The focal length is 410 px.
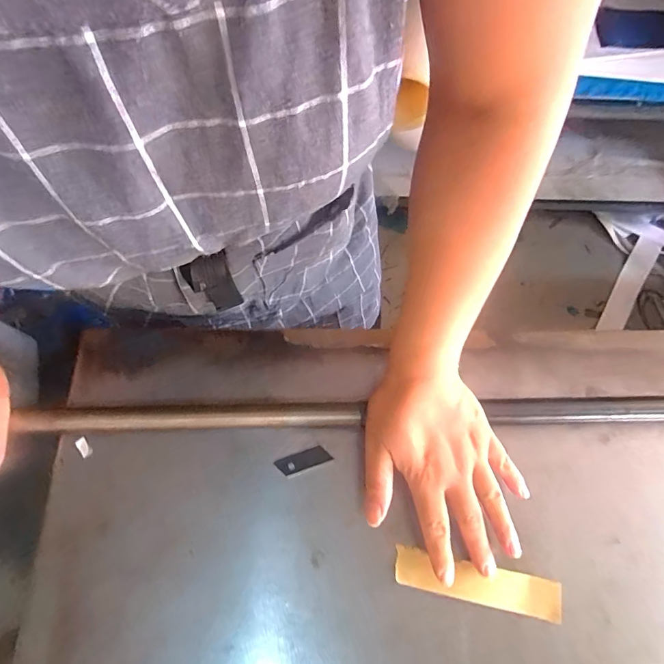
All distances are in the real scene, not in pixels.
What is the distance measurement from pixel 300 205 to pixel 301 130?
0.045 meters

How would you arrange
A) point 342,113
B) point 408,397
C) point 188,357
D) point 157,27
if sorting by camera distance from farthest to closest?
1. point 188,357
2. point 408,397
3. point 342,113
4. point 157,27

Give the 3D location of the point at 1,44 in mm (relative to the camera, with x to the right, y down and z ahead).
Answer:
(-95, -82, 117)

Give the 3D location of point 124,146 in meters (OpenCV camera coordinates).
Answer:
(-0.073, -0.065, 0.144)

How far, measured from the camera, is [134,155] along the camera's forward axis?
0.148 m

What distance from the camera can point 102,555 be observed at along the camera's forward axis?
1.048ft

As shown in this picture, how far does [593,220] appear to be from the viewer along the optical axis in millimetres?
1530

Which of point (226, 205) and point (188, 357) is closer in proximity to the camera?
point (226, 205)

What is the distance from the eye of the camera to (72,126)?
0.138 metres

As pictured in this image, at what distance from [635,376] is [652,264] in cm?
137.4

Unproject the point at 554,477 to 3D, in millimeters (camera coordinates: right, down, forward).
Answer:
(194, 127, 358)

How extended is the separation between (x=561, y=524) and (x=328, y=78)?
1.233 feet

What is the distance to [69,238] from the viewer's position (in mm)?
184

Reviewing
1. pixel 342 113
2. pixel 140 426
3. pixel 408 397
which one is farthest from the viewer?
pixel 140 426

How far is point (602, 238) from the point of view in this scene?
150.2cm

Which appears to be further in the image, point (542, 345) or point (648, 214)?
point (648, 214)

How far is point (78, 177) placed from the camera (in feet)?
0.505

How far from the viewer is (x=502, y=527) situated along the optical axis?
1.044 ft

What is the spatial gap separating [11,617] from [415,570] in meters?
1.131

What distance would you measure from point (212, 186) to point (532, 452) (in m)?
0.343

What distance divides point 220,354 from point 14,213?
8.92 inches

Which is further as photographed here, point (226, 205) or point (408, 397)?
point (408, 397)

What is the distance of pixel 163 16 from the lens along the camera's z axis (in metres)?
0.117
